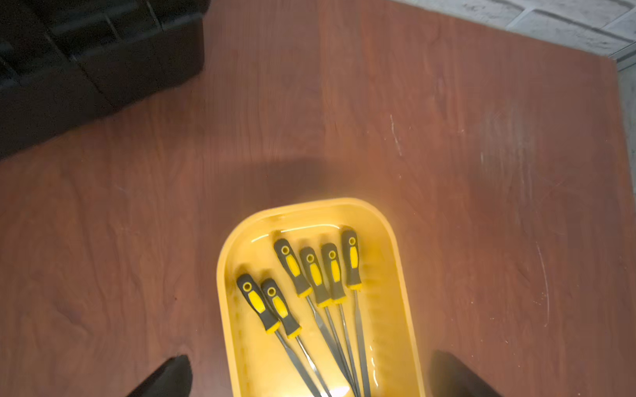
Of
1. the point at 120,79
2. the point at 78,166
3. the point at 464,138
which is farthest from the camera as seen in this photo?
the point at 464,138

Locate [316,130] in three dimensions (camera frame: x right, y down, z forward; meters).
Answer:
(-0.002, -0.075, 0.319)

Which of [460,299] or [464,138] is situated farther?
[464,138]

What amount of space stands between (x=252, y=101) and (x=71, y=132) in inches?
6.90

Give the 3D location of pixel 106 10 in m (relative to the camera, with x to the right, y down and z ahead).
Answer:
(-0.129, -0.107, 0.163)

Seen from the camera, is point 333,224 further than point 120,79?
Yes

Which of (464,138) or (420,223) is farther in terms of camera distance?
(464,138)

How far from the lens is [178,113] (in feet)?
0.911

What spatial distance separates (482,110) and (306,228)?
0.321 m

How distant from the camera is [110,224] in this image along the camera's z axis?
245mm

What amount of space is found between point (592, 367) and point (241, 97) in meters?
0.622

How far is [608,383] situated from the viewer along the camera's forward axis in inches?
15.63

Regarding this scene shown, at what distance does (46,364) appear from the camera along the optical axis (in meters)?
0.216

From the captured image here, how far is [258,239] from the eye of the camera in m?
0.273

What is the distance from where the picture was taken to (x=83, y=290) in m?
0.231

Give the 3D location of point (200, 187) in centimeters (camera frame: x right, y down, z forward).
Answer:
(-12.3, -1.0, 27.2)

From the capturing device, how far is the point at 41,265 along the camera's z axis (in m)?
0.226

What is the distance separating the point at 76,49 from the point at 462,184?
1.358 ft

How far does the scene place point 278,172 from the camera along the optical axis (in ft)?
0.974

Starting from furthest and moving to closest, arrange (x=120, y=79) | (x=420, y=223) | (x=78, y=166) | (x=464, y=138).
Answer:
(x=464, y=138)
(x=420, y=223)
(x=78, y=166)
(x=120, y=79)

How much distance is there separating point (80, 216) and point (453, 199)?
42.6 centimetres

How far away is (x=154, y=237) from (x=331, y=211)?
6.97 inches

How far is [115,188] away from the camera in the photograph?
25.1 centimetres
